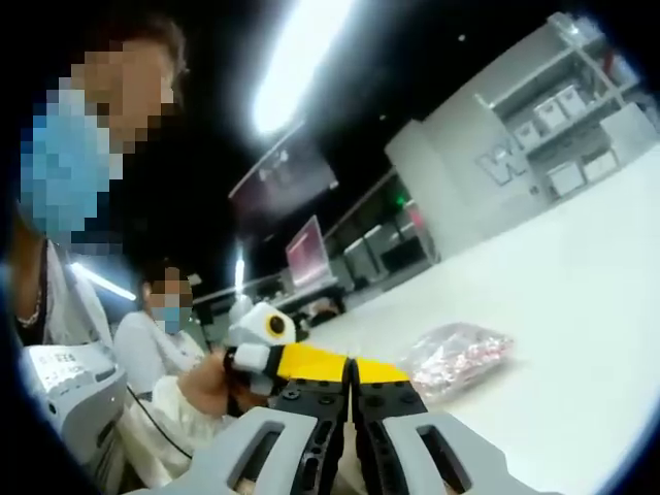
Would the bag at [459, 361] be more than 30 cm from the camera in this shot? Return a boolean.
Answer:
false
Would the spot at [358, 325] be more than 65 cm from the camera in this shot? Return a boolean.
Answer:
false
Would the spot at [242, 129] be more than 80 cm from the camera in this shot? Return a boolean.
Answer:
true
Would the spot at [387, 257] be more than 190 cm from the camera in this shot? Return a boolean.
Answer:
true
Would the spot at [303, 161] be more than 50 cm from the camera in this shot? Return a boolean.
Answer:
true
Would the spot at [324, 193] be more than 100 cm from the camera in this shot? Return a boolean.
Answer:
false
